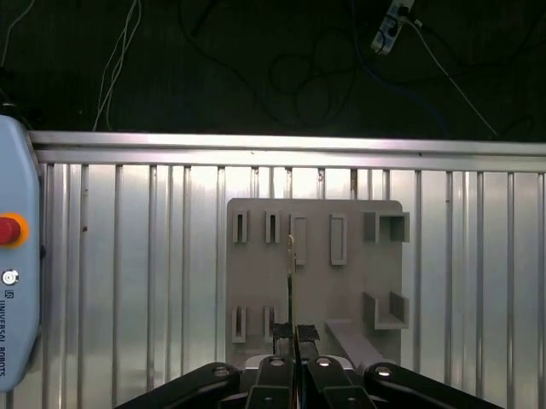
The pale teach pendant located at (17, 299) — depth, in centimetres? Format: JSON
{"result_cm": 35.3}

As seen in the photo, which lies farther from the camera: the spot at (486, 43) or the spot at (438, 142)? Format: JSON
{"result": "spot at (486, 43)"}

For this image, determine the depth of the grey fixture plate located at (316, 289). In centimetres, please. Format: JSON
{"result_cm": 39.6}

